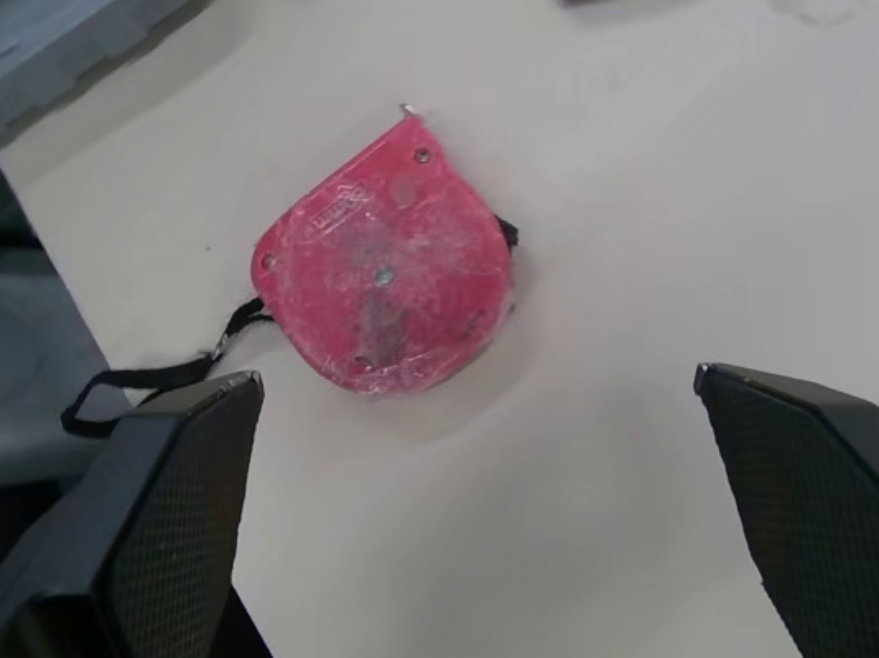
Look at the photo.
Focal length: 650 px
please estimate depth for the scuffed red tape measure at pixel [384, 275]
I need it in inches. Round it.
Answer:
6 in.
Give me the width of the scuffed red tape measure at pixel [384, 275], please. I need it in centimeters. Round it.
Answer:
6 cm.
